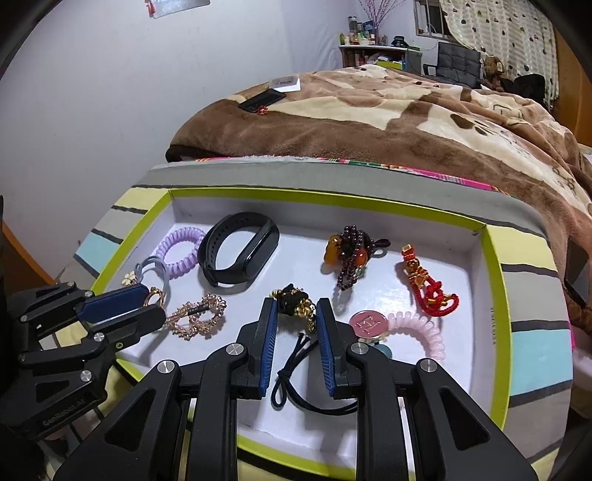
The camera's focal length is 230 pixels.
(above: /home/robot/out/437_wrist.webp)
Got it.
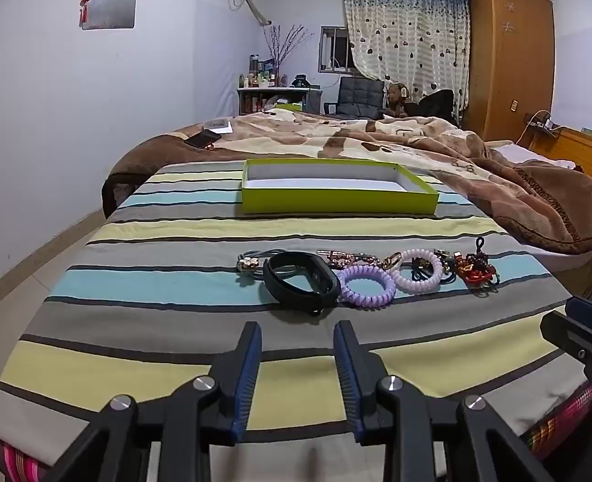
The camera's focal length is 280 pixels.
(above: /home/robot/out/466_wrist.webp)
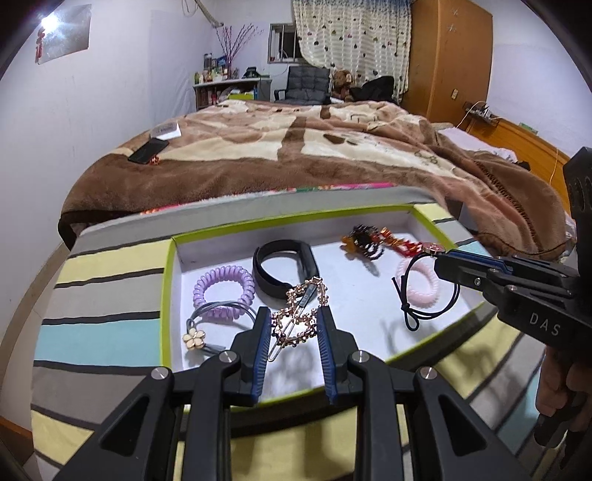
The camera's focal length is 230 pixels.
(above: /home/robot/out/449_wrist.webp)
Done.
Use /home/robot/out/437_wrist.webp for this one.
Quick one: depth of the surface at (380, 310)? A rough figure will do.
125 mm
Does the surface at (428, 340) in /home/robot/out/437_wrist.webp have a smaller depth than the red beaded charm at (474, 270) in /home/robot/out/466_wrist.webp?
Yes
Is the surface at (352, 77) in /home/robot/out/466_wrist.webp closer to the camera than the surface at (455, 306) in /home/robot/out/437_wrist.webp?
No
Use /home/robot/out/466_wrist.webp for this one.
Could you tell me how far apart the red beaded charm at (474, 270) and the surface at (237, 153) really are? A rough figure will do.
793 mm
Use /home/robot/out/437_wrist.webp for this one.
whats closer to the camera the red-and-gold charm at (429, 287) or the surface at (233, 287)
The red-and-gold charm at (429, 287)
